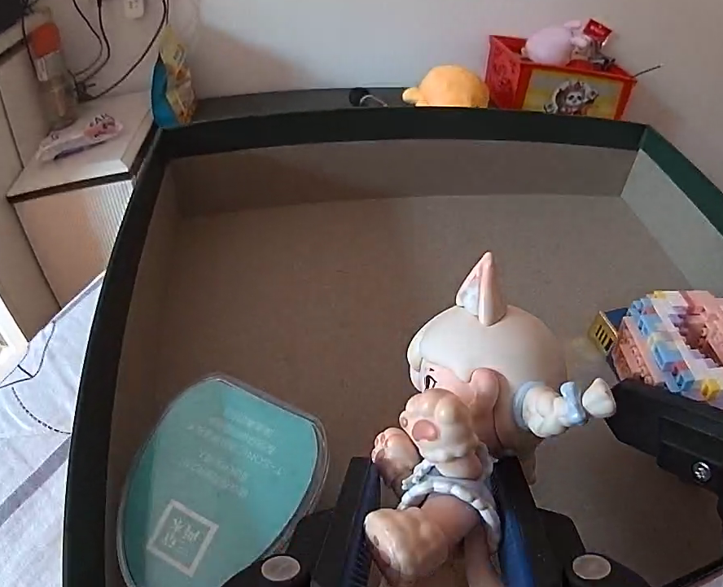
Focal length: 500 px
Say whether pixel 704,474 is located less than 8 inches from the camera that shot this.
yes
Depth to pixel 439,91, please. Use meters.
0.966 meters from the camera.
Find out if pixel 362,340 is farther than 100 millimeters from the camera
yes
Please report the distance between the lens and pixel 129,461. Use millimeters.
Maybe 132 millimeters.
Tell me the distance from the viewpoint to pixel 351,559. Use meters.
I'd say 0.077 meters.
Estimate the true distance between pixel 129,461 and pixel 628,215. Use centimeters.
My estimate is 29.7 centimeters.
